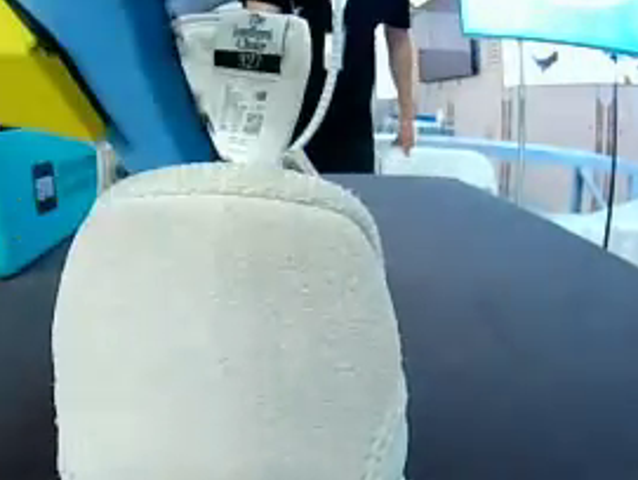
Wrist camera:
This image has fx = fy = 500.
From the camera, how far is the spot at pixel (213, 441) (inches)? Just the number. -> 2.5
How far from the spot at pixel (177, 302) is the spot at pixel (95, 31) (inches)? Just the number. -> 1.6
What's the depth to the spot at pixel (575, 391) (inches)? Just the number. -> 9.2
